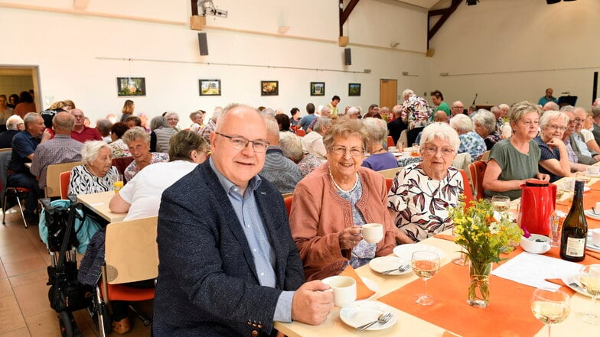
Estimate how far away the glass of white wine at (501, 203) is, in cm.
221.3
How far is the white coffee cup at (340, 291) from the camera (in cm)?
143.5
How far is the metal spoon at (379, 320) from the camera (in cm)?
135.6
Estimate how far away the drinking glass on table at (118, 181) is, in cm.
343.0
